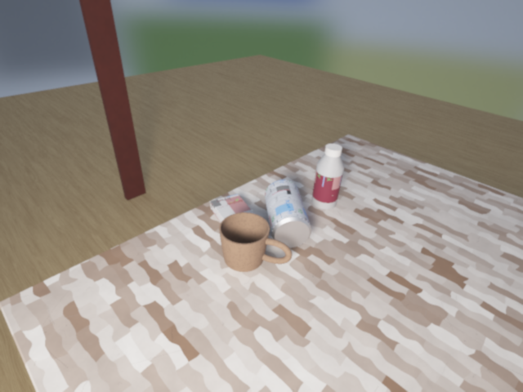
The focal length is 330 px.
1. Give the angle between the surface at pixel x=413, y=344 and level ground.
0°
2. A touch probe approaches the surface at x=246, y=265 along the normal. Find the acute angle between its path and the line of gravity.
83°
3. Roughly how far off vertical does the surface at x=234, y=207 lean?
90°
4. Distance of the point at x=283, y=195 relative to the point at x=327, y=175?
4.0 inches
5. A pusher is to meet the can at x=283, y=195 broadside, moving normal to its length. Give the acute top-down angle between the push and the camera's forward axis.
85°
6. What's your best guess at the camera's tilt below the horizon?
34°
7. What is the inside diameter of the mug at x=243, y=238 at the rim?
2.8 inches
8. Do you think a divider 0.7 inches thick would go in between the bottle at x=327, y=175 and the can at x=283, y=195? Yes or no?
yes
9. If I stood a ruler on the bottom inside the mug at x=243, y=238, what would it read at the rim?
2.3 inches
